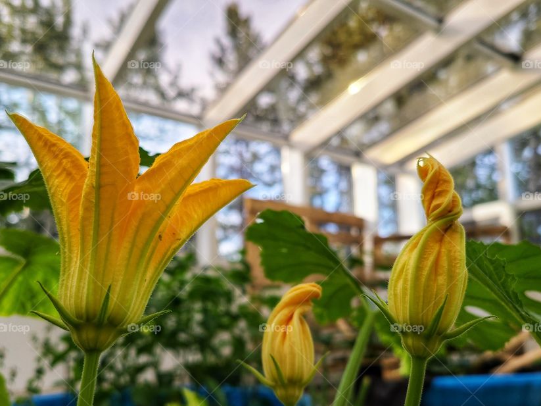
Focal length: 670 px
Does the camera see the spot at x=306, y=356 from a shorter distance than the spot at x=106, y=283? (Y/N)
N
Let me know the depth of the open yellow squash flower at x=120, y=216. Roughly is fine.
About 30 centimeters
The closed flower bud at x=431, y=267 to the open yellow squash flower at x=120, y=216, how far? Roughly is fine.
About 14 centimeters
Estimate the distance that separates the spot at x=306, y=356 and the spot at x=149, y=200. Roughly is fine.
About 12 centimeters
